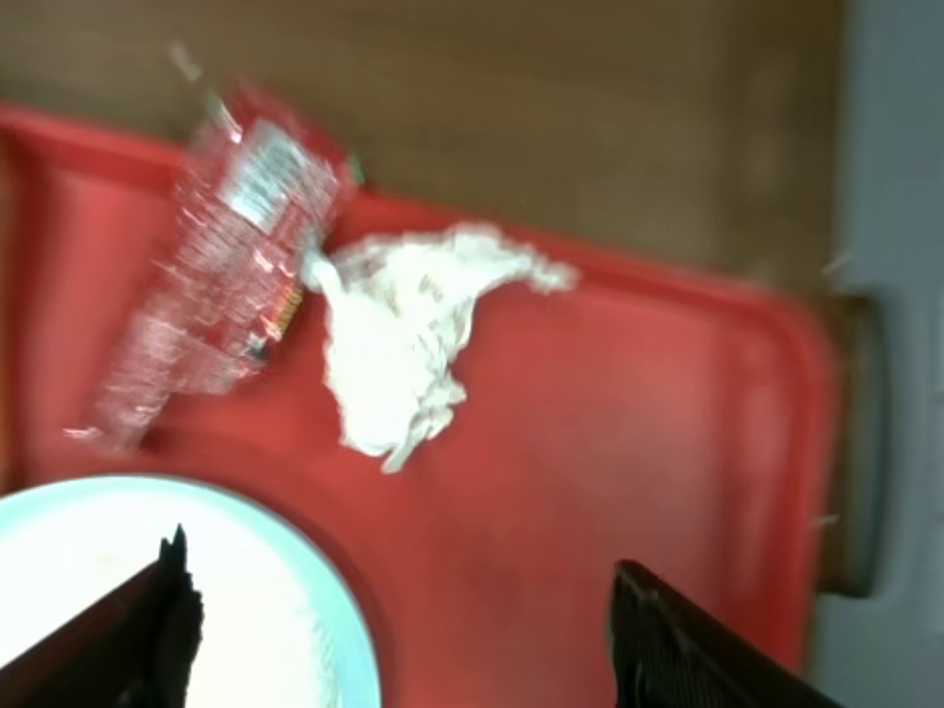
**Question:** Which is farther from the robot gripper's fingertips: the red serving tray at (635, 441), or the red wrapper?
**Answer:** red serving tray

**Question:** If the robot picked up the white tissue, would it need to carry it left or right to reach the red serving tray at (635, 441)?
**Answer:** right

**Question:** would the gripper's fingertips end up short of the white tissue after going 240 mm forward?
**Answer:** no

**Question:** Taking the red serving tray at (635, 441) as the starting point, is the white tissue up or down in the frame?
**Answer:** up

